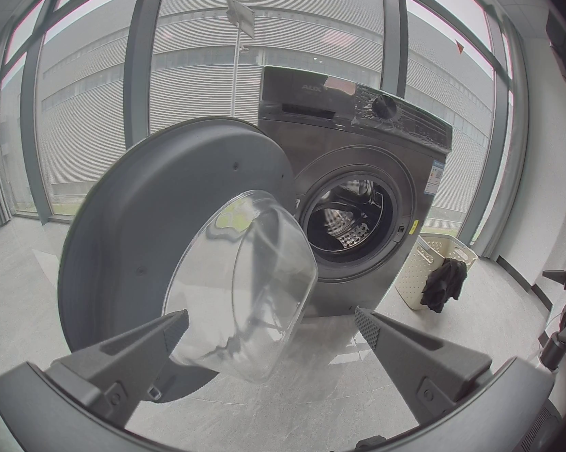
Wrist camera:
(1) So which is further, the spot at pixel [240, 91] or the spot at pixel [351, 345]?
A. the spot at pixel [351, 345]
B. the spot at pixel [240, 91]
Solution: B
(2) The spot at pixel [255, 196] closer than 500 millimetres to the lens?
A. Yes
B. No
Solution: A
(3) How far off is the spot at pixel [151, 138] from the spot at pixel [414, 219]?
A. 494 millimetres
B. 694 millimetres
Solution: B
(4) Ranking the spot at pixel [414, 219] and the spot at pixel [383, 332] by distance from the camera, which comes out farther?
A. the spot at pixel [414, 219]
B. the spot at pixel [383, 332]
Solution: A
